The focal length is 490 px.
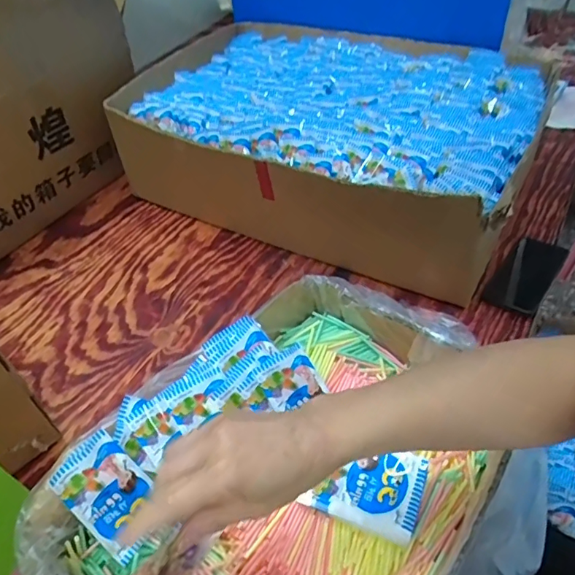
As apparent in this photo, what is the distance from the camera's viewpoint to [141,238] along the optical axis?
94.3 cm

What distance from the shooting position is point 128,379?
27.77 inches

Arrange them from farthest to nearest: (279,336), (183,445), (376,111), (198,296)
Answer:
(376,111) → (198,296) → (279,336) → (183,445)

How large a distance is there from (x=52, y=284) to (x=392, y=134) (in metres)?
0.645

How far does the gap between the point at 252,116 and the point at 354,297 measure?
0.498 m

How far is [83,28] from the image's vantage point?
919 mm

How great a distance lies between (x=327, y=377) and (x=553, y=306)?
51.00 inches

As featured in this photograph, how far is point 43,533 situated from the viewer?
412 mm

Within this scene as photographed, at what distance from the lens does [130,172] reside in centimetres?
98.5

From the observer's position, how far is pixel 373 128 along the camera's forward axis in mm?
846

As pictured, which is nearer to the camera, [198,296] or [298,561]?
[298,561]

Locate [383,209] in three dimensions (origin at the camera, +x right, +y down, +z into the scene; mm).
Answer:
(127, -103, 653)

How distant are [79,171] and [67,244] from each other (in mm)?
170

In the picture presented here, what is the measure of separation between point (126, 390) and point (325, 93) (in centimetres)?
68.9

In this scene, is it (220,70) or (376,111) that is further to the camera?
(220,70)

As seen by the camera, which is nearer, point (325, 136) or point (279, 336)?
point (279, 336)

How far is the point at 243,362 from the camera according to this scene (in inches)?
20.16

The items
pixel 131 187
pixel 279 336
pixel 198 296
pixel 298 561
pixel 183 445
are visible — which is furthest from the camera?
pixel 131 187

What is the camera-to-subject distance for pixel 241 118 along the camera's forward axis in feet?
3.027

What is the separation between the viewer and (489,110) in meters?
0.917

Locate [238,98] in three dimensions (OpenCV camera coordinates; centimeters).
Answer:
(-9.6, -37.5, 97.8)

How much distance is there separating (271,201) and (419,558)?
1.786 feet

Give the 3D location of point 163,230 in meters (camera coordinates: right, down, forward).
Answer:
(-0.240, -0.109, 0.947)
